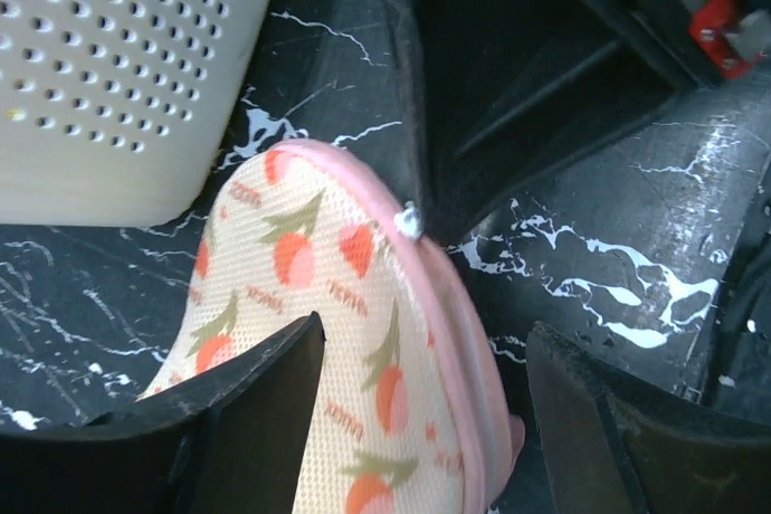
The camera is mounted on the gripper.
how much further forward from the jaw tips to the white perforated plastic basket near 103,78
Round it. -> Looks like 9 cm.
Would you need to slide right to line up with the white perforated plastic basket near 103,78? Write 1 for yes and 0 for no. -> 0
